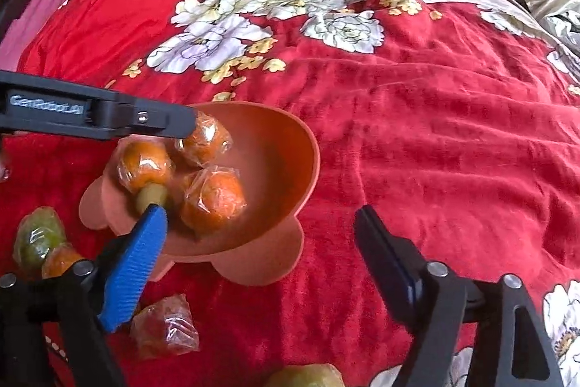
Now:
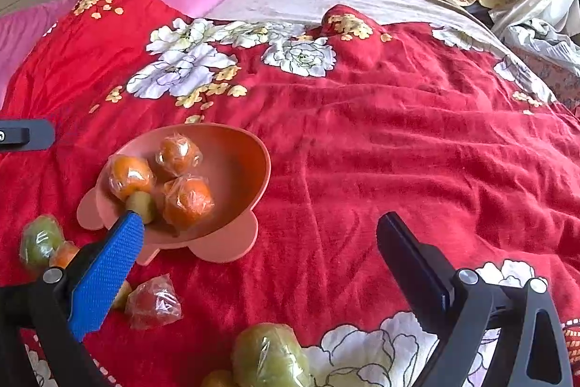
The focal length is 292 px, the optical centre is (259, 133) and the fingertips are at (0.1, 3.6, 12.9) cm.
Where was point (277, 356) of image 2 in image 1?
out of view
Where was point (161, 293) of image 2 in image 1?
[173, 318]
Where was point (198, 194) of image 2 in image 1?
[227, 193]
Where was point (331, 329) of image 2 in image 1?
[385, 369]
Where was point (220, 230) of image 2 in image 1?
[255, 240]
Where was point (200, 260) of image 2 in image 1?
[224, 279]
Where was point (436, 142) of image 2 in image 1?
[506, 137]
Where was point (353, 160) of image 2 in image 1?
[416, 153]
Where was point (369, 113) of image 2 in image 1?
[429, 97]
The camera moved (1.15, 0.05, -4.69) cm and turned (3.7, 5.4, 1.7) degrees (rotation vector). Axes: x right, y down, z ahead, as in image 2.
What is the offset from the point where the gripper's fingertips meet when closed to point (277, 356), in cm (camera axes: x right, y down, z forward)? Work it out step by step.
Same point in image 1: out of view, so can't triangulate
Depth ≈ 11.1 cm
Right of the camera ≈ 0.9 cm
Down from the camera ≈ 10.8 cm
Offset = (right, down, depth) - fingertips = (0.9, 10.8, 11.1) - (0.1, 3.6, 12.9) = (0.8, 7.2, -1.8) cm
Between the fingers? no
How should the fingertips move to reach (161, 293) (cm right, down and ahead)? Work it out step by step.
Same point in image 1: (173, 318)
Lens distortion: too large to triangulate
Depth ≈ 15.2 cm
Right of the camera ≈ -6.1 cm
Down from the camera ≈ 9.7 cm
Offset = (right, down, depth) - fingertips = (-6.1, 9.7, 15.2) - (0.1, 3.6, 12.9) = (-6.2, 6.1, 2.3) cm
Between the fingers? no
